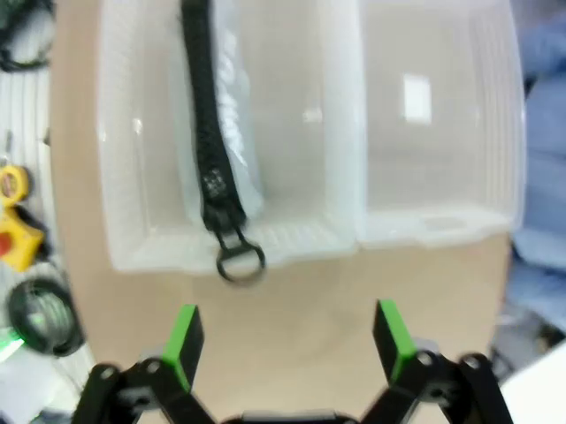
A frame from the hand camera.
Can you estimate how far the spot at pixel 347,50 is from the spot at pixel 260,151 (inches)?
about 5.1 in

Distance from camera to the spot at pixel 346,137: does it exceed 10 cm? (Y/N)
Y

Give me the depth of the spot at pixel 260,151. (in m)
about 0.319 m

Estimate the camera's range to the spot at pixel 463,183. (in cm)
about 36.0 cm

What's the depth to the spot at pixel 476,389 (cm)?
about 7.6 cm

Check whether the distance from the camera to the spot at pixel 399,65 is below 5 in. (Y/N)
N

